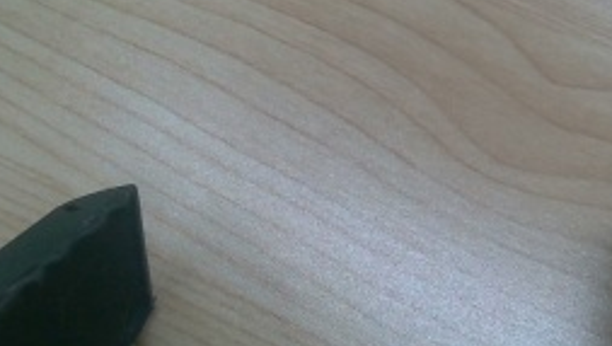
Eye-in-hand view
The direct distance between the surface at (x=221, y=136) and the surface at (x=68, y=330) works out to 55 millimeters.
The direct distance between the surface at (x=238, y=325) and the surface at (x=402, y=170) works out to 44 millimeters.
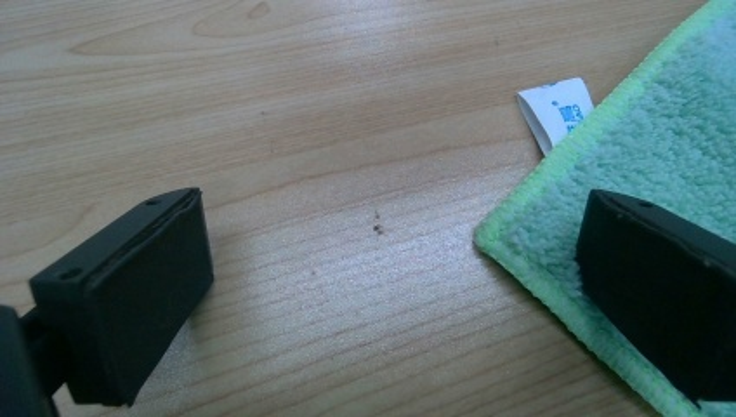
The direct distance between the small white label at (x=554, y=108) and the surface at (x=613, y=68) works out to 30 millimeters.
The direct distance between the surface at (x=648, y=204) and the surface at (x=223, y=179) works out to 103 millimeters.
